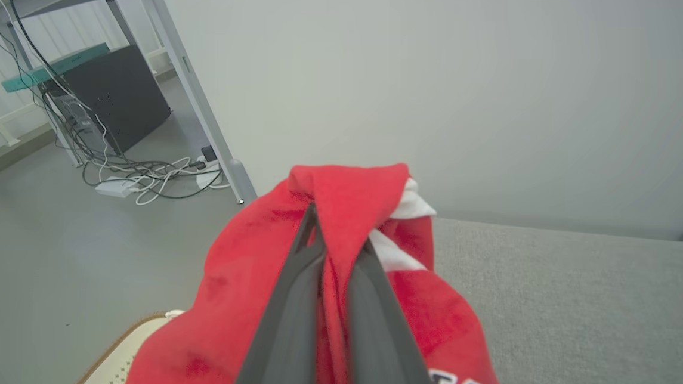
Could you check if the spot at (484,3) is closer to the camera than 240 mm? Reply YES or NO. NO.
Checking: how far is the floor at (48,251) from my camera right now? 1012 mm.
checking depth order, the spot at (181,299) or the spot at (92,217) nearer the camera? The spot at (181,299).
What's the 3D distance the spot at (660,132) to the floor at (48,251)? 1689 mm.
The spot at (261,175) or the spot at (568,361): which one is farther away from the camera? The spot at (261,175).
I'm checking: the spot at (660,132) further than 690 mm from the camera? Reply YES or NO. NO.
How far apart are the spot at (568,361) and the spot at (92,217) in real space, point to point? 1474 mm.
